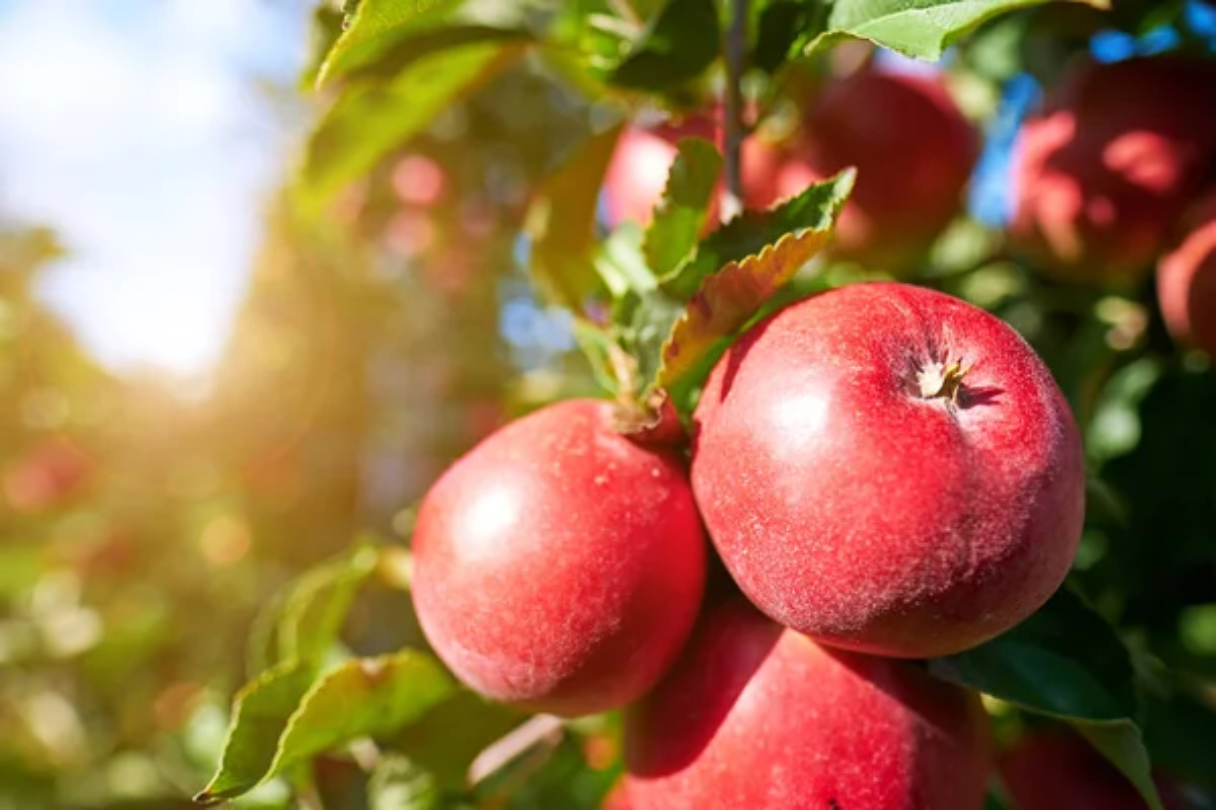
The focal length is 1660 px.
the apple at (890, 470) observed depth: 32 cm
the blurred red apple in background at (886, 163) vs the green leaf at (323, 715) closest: the green leaf
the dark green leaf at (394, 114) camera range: 49 cm
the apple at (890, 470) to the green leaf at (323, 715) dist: 15 cm
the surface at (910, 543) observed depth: 32 cm
